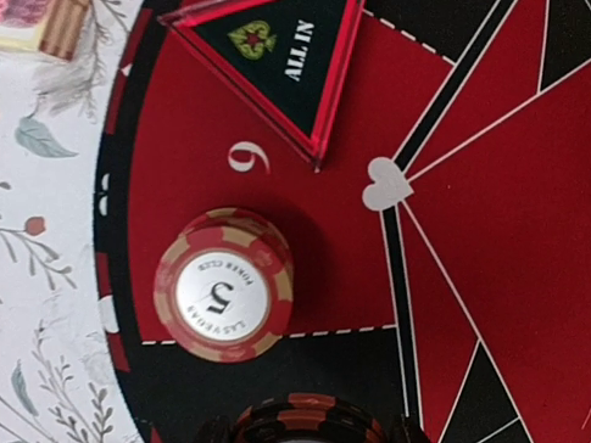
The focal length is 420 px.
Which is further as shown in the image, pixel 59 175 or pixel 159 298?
pixel 59 175

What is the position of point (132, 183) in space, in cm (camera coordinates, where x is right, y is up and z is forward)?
(-5.4, 1.3, 13.0)

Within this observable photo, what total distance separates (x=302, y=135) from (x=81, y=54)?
0.087 metres

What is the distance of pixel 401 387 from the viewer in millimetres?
133

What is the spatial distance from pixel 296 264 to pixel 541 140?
0.091 metres

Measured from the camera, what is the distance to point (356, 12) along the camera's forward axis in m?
0.113

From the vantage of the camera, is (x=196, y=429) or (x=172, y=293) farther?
(x=196, y=429)

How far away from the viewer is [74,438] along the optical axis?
14.9 centimetres

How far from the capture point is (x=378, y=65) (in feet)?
0.394

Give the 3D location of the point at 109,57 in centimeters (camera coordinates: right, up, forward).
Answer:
(-6.5, 5.7, 12.7)

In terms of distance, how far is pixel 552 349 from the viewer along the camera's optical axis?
128mm

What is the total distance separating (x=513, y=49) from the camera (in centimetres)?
11.6

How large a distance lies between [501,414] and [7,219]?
20.5 centimetres

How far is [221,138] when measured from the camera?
4.98 inches

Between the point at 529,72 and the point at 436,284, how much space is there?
7.7 cm

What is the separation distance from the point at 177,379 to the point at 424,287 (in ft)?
0.301

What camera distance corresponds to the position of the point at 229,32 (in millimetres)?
118

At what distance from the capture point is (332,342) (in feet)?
0.435

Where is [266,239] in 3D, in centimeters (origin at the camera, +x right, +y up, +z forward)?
(-0.8, -0.5, 11.3)

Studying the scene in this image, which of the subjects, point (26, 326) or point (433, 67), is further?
point (26, 326)

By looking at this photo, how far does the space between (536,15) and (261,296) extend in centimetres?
12.9
